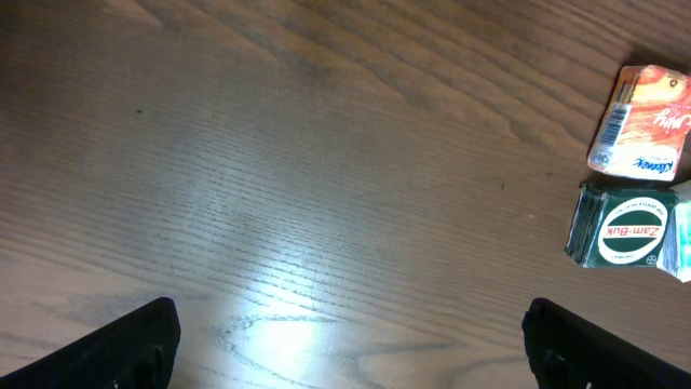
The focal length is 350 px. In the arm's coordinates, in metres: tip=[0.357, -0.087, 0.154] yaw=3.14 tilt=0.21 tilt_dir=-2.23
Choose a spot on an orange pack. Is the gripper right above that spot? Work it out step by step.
Orange pack: pixel (646, 119)
Spot straight below the gripper: (317, 176)
Offset right in the image ≈ 0.221 m
Offset up in the image ≈ 0.043 m
Image right, in the arm's axes = (cos(yaw), sin(yaw)) = (cos(3.14), sin(3.14)) = (-1.000, 0.002)
Image up, in the arm's axes = (-sin(yaw), cos(yaw)) = (-0.002, -1.000)
Move = offset right × image right + offset up × image up = 0.221 × (-1.000, 0.002) + 0.043 × (-0.002, -1.000) = (-0.221, -0.043) m
Goal = tip + move = (0.357, -0.087) + (-0.221, -0.043) = (0.136, -0.130) m
Distance to move = √((-0.221)² + (-0.043)²) = 0.225 m
Lined up (within 0.02 m)? 0.225 ≥ 0.02, so no
